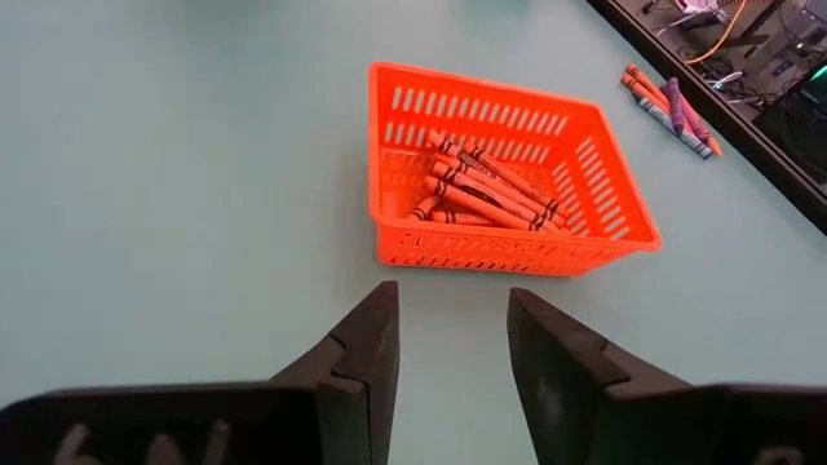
Q: If the gripper's lateral error is its position minus the teal-tipped crayon @ 699,147's, with leftward positive in the camera view, is that error positive or negative? Answer in JSON.
A: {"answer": "positive"}
Q: A person facing the same way as the camera: which side of the orange crayon @ 443,172 is the teal-tipped crayon @ 699,147 on for them, left or right? Answer in JSON.
A: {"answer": "right"}
